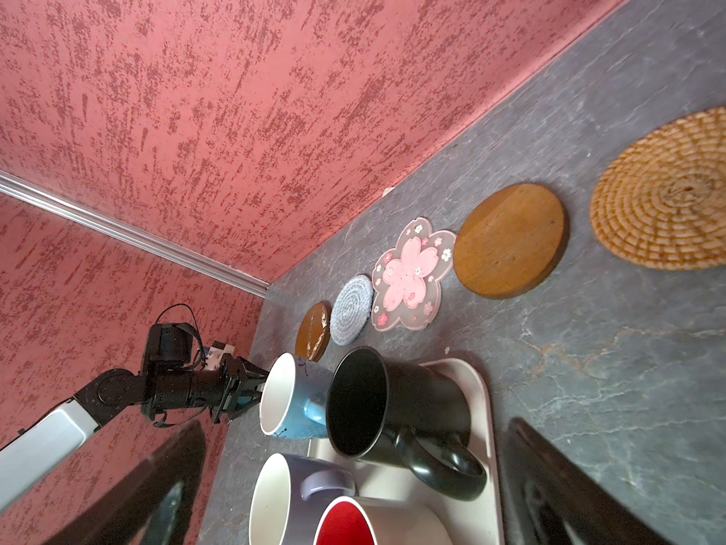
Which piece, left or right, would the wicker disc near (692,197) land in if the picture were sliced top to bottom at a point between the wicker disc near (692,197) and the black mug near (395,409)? right
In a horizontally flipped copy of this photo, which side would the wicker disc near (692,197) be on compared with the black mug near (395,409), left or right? left
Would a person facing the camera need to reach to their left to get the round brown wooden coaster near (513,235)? yes
